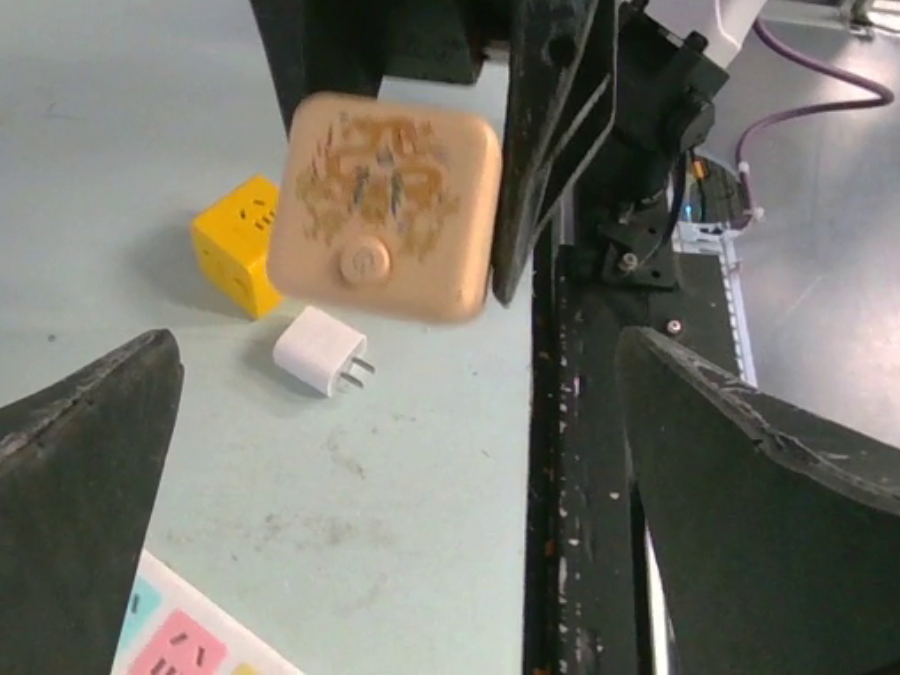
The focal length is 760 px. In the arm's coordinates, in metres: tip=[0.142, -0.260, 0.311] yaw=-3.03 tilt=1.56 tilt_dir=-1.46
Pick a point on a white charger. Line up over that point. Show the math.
White charger: pixel (318, 348)
Going straight down, the gripper lands at: (380, 658)
Offset right in the picture ≈ -0.042 m
Offset up in the picture ≈ 0.167 m
Picture right, in the arm's axes = (cos(yaw), sin(yaw)) = (cos(-3.03), sin(-3.03)) = (-0.994, -0.111)
Picture up, in the arm's axes = (-sin(yaw), cos(yaw)) = (0.111, -0.994)
Move = offset right × picture right + offset up × picture up = -0.042 × (-0.994, -0.111) + 0.167 × (0.111, -0.994) = (0.060, -0.161) m
Goal = tip + move = (0.142, -0.260) + (0.060, -0.161) = (0.202, -0.421) m
Length of the move = √(0.060² + (-0.161)²) = 0.172 m
Already lined up (within 0.02 m)? 0.172 ≥ 0.02, so no
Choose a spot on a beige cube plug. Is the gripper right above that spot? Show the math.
Beige cube plug: pixel (380, 245)
Going straight down, the gripper lands at: (380, 658)
Offset right in the picture ≈ -0.004 m
Offset up in the picture ≈ 0.046 m
Picture right, in the arm's axes = (cos(yaw), sin(yaw)) = (cos(-3.03), sin(-3.03)) = (-0.994, -0.111)
Picture up, in the arm's axes = (-sin(yaw), cos(yaw)) = (0.111, -0.994)
Move = offset right × picture right + offset up × picture up = -0.004 × (-0.994, -0.111) + 0.046 × (0.111, -0.994) = (0.009, -0.045) m
Goal = tip + move = (0.142, -0.260) + (0.009, -0.045) = (0.151, -0.305) m
Length of the move = √(0.009² + (-0.045)²) = 0.046 m
Lined up (within 0.02 m)? 0.046 ≥ 0.02, so no
